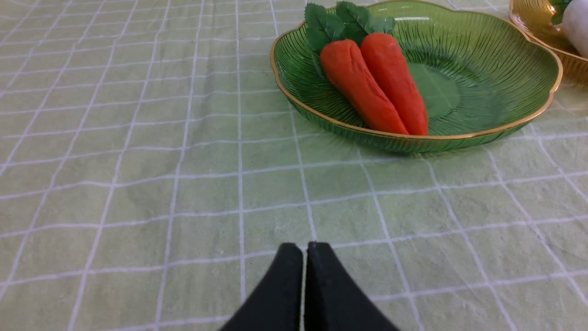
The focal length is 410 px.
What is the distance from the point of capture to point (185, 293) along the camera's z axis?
241mm

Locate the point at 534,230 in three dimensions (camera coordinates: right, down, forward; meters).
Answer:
(0.153, 0.038, 0.269)

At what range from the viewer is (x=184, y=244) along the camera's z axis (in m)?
0.268

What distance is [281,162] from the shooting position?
0.324 m

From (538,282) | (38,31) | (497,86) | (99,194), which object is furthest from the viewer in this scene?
(38,31)

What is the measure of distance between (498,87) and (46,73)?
0.450 metres

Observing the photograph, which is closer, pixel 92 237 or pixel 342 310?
pixel 342 310

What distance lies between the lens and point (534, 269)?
248mm

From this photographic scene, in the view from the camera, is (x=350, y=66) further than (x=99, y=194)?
Yes

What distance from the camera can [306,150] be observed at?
1.098ft

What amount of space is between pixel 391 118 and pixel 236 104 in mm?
145

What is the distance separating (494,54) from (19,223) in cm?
42.7

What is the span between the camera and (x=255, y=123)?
14.31 inches

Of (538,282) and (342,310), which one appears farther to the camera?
(538,282)

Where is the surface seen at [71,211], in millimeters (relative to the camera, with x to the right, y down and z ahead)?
(-156, 29, 290)

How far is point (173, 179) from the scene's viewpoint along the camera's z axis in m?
0.312

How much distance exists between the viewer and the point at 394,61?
365 mm

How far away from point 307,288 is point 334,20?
1.195ft

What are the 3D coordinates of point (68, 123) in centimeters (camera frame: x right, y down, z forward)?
(-20.1, -4.1, 36.8)

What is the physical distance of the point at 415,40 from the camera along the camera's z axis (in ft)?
1.464

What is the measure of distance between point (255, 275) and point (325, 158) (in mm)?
116

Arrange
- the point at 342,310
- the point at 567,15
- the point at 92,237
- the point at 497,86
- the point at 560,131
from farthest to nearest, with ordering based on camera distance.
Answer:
the point at 567,15 > the point at 497,86 > the point at 560,131 > the point at 92,237 > the point at 342,310

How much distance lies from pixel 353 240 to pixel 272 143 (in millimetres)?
117
